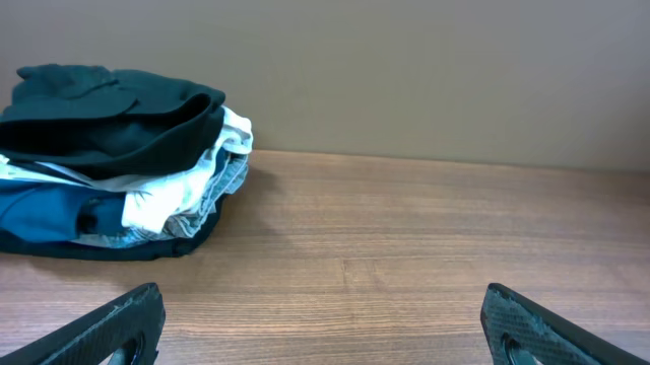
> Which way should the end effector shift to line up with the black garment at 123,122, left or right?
left
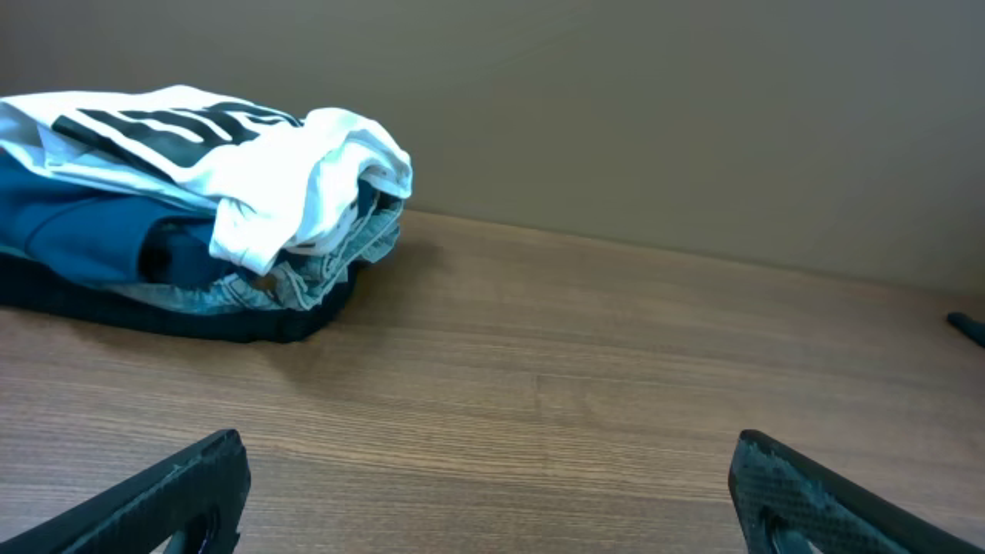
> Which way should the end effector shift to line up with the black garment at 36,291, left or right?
left
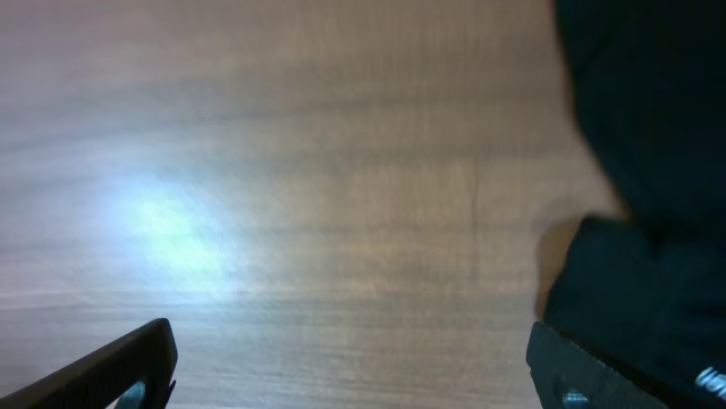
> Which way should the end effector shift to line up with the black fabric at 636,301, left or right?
right
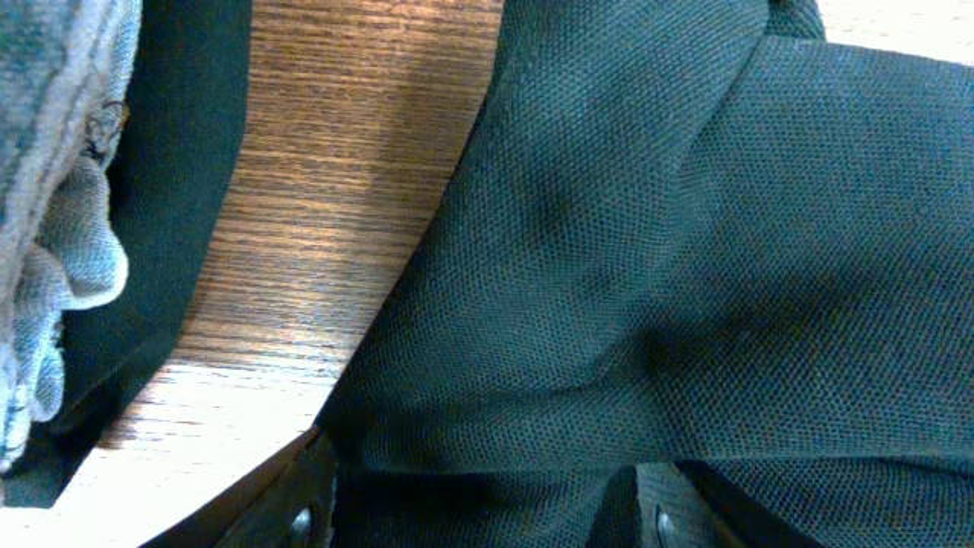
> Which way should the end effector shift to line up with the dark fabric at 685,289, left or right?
right
